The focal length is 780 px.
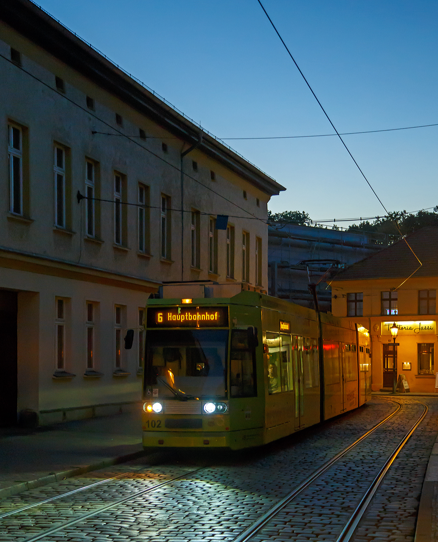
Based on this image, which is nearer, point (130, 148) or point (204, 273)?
point (130, 148)

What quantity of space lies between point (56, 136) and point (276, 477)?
11.7 m

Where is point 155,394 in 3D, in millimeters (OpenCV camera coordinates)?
(-1061, 2047, 12889)

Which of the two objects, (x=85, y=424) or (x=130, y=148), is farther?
(x=130, y=148)

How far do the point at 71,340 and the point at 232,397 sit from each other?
8.68 m

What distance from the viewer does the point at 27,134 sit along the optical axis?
18.3 meters

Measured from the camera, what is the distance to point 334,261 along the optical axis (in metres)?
28.0

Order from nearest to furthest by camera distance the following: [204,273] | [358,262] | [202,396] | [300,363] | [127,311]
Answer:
[202,396] → [300,363] → [127,311] → [204,273] → [358,262]

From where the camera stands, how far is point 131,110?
24024mm

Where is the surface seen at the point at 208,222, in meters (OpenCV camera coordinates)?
(-0.40, -1.91, 30.52)

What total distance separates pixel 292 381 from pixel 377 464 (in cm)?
330

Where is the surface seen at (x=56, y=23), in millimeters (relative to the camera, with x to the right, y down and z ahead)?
(-3945, -5995, 18836)

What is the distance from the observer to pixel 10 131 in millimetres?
17919

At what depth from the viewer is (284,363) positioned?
49.5 feet

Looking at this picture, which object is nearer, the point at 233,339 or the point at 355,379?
the point at 233,339

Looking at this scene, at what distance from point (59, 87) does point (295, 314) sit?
872cm

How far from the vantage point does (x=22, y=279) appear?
17987 mm

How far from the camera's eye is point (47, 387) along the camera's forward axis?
61.7ft

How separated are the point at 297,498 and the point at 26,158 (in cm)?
1180

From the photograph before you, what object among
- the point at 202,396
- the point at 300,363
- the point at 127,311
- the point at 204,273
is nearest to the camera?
the point at 202,396

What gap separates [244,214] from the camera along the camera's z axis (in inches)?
1354

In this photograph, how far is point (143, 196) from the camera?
2553 centimetres

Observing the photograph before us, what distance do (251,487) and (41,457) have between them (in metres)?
4.33
